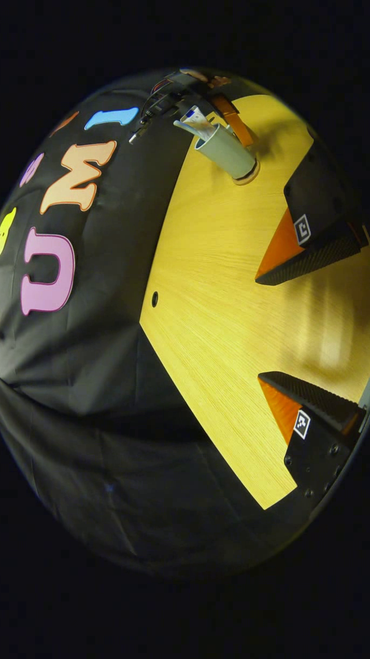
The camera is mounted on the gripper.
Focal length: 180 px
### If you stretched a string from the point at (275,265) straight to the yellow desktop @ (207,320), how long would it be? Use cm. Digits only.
22.2

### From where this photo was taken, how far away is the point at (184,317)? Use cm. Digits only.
39.3

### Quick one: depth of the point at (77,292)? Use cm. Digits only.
48.1

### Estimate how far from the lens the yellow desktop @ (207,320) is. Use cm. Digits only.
32.0

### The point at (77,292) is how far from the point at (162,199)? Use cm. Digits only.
49.1

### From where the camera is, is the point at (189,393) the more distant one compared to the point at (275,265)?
yep

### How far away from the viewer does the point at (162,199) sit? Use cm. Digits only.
51.7

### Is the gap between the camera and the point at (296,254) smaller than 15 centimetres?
yep

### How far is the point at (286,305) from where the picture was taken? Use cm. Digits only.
17.9

